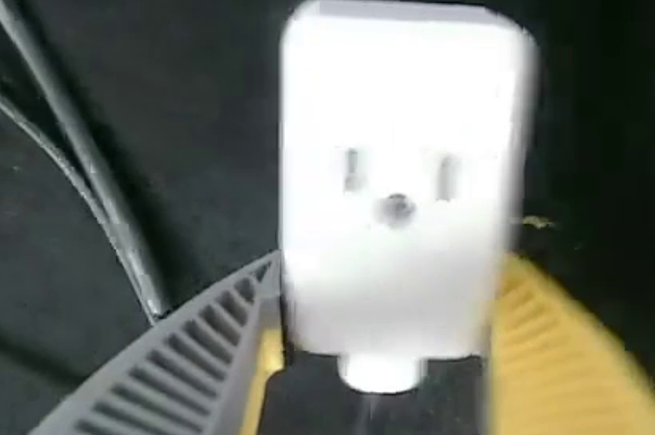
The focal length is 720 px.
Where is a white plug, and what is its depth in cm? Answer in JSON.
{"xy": [406, 97], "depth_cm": 10.1}
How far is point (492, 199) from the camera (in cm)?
10.4
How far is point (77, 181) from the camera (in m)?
0.157
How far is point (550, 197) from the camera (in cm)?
13.1
